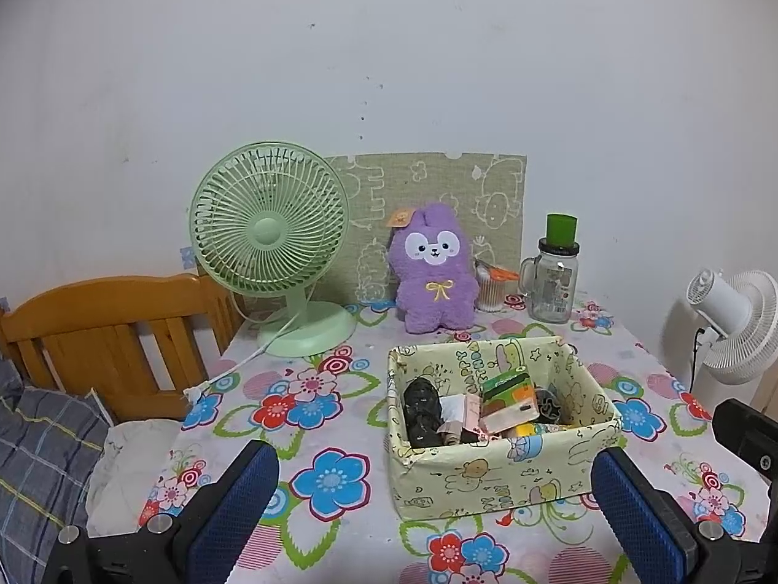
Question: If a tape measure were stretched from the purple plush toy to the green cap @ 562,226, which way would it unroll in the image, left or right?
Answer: right

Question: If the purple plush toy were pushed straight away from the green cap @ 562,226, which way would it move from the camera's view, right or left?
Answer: left

